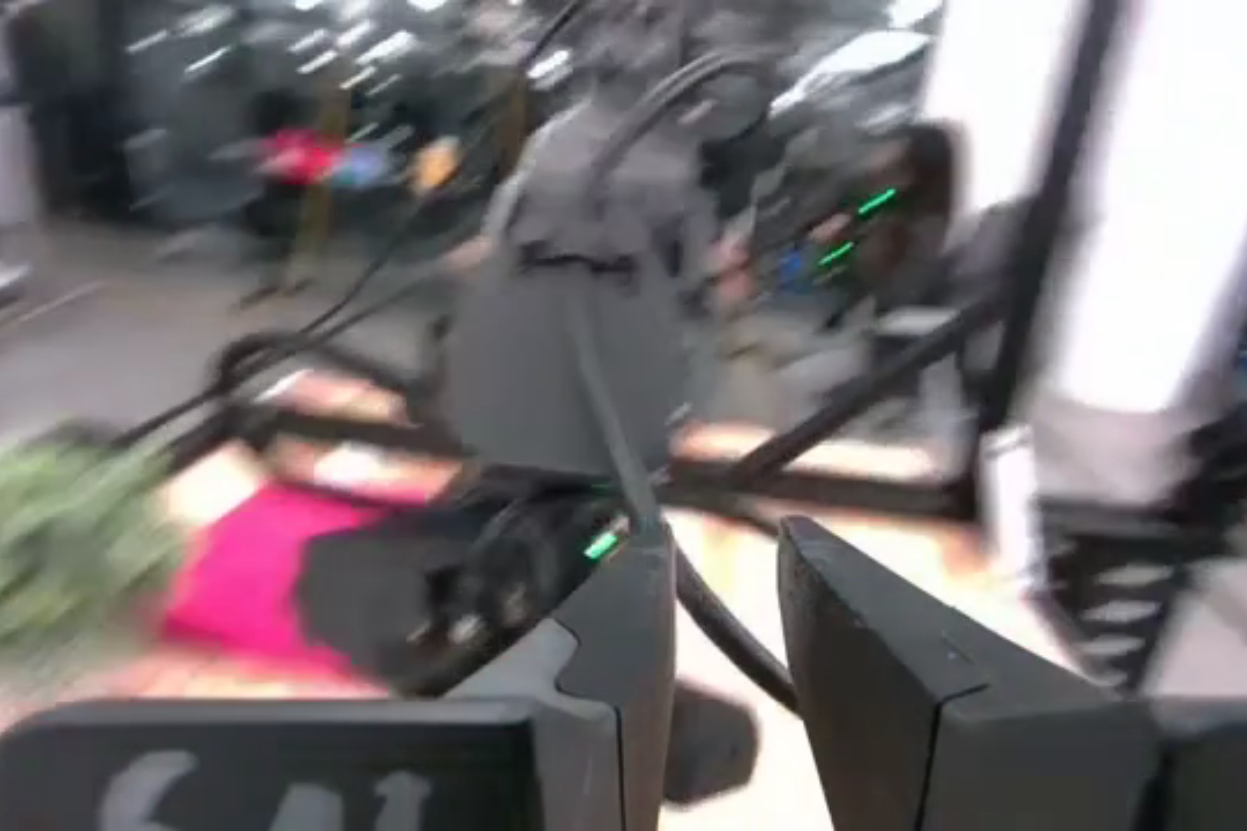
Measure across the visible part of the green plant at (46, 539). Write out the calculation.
Real size ≈ 10.7 cm
Edge pixels: (46, 444), (46, 661)
Size in the image = 661 − 444 = 217 px
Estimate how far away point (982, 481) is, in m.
0.705
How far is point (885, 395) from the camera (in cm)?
69.1
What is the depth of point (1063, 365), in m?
4.638
